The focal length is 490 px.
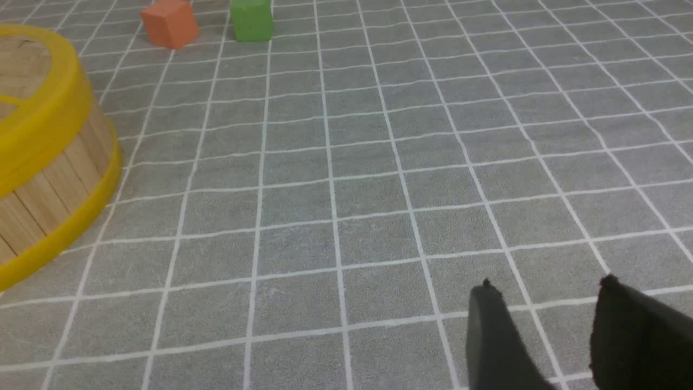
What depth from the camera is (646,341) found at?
3.83 inches

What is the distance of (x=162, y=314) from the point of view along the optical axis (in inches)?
10.41

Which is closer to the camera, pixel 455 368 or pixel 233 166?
pixel 455 368

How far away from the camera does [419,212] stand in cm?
31.0

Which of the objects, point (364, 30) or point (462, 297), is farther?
point (364, 30)

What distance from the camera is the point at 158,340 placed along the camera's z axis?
0.253 metres

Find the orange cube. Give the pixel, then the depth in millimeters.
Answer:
[169,23], 484 millimeters

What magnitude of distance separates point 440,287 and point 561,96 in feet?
0.723

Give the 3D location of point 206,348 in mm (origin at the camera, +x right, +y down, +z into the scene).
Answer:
(-76, 73, 248)

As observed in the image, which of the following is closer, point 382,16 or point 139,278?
point 139,278

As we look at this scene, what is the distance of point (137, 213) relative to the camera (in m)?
0.324

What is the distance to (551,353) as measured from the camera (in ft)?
0.775

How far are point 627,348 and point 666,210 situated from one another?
0.238m

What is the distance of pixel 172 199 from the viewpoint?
0.332 meters

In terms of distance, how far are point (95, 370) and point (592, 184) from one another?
30.7 cm

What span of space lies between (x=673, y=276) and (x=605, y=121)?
0.477ft

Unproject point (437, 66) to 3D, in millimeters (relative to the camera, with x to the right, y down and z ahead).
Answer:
(72, -124, 444)

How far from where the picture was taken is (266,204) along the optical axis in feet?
1.061
